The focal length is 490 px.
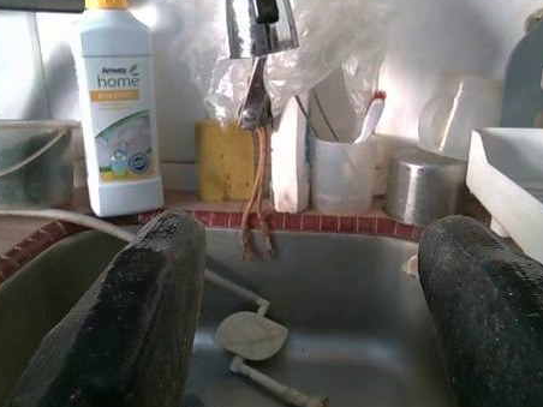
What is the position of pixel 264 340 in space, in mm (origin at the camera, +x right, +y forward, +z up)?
(-7, 520, -147)

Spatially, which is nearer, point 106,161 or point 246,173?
point 106,161

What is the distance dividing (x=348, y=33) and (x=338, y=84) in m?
0.059

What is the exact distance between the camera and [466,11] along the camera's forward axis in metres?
0.517

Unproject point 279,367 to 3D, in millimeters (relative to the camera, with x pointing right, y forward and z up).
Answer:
(9, 522, -178)

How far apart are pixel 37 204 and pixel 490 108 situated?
476 mm

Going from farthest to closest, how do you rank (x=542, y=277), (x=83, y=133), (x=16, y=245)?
1. (x=83, y=133)
2. (x=16, y=245)
3. (x=542, y=277)

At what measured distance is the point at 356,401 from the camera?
483 mm

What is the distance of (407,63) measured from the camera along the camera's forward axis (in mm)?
537

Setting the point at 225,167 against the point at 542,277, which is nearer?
the point at 542,277

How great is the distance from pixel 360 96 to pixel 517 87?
163mm

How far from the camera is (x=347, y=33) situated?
0.408m

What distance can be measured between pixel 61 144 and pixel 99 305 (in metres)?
0.486

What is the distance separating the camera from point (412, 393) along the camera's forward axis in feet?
1.560

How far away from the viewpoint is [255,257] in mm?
527

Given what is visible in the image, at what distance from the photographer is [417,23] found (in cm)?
52.4

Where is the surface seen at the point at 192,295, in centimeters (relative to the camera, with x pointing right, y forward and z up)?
(-1.4, 8.8, -1.7)

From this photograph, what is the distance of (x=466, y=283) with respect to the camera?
0.079 metres

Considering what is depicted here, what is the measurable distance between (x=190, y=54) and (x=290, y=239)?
215 mm

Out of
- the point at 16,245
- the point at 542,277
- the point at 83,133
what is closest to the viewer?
the point at 542,277

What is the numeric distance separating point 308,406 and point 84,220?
293 millimetres

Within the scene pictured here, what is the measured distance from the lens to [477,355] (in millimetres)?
74

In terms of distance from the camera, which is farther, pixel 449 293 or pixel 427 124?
pixel 427 124
